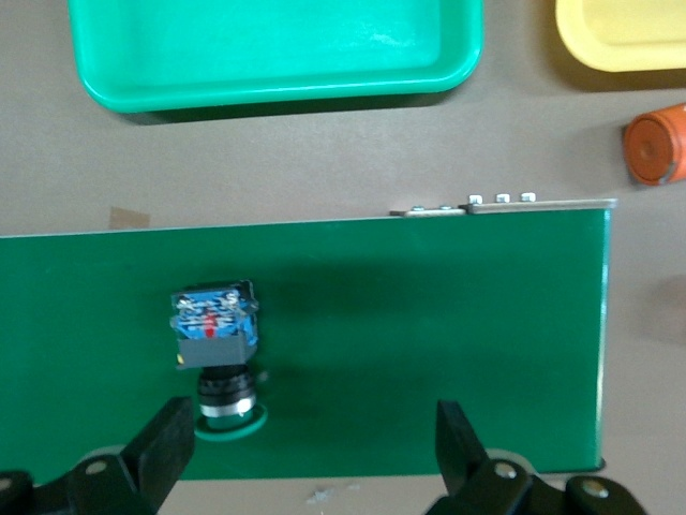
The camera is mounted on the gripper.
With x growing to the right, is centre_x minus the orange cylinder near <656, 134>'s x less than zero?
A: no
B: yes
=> B
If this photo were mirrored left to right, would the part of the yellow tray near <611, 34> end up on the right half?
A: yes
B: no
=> B
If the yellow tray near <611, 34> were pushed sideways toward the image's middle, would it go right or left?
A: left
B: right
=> A
